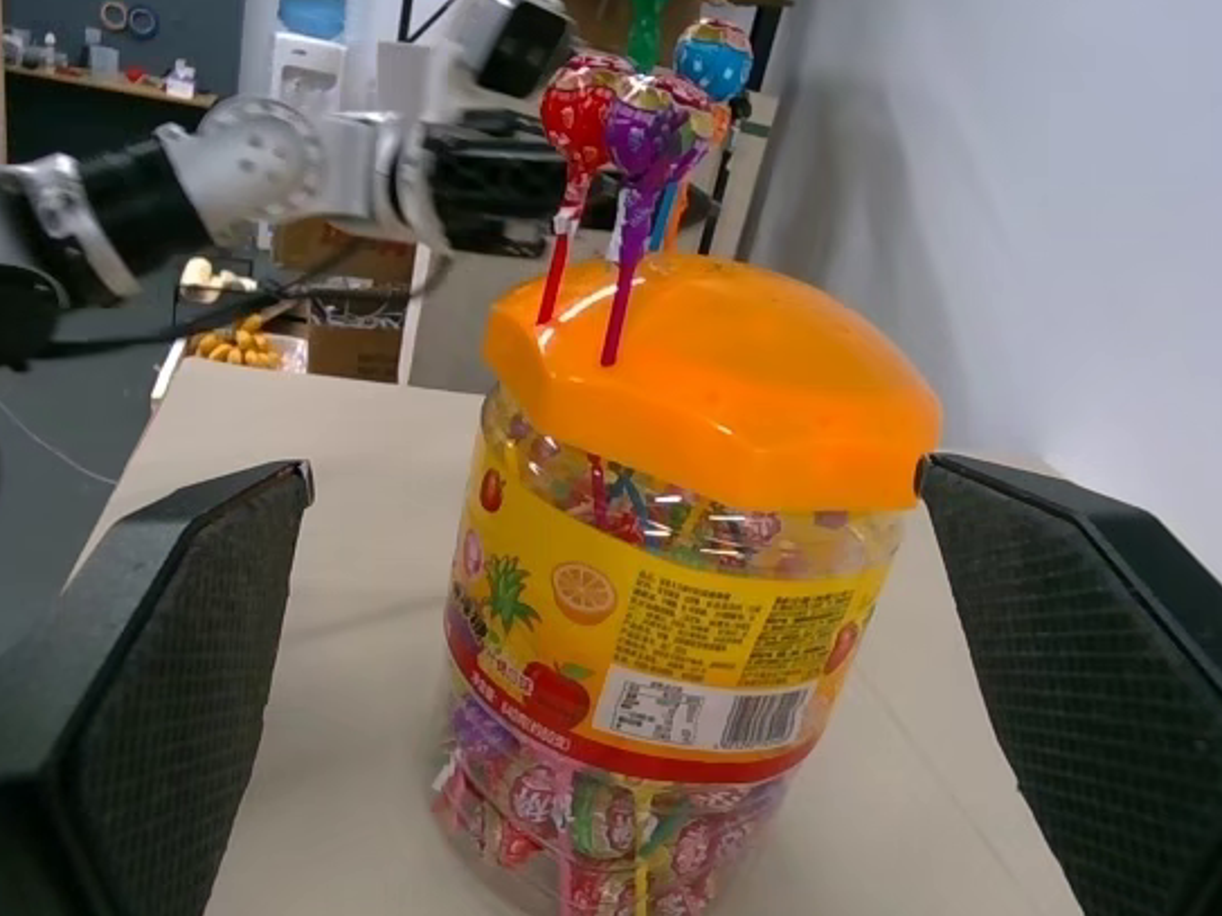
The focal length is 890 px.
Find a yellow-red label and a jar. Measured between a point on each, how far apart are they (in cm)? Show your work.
Yellow-red label: at (653, 669), depth: about 24.7 cm
Jar: at (678, 539), depth: about 23.3 cm
Gap in the image plane: about 3.9 cm
Depth gap = 24.7 - 23.3 = 1.4 cm
Total distance = sqrt(gap in the image plane^2 + depth gap^2) = sqrt(3.9^2 + 1.4^2) = 4.1 cm
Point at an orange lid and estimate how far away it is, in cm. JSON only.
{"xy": [755, 394], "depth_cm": 23.1}
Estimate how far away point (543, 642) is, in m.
0.256
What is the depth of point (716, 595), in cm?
23.7
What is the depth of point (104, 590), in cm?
6.7
